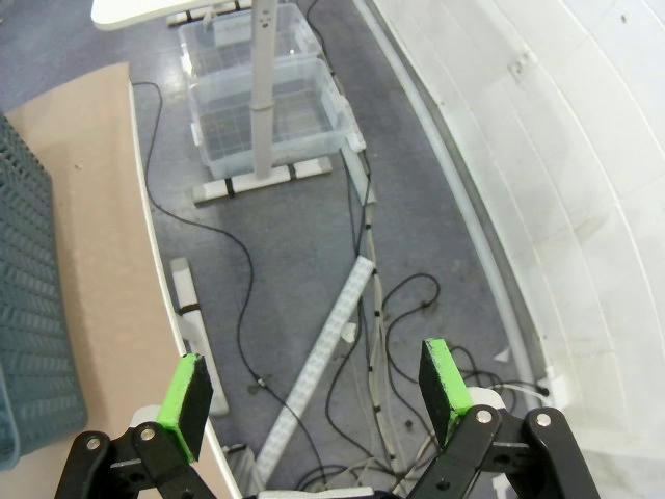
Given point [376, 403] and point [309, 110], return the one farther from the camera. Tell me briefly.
My answer is point [309, 110].
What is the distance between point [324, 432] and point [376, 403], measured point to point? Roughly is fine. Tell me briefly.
Close to 20 centimetres.
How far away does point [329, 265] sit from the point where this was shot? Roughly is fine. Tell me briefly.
Roughly 129 centimetres from the viewpoint.
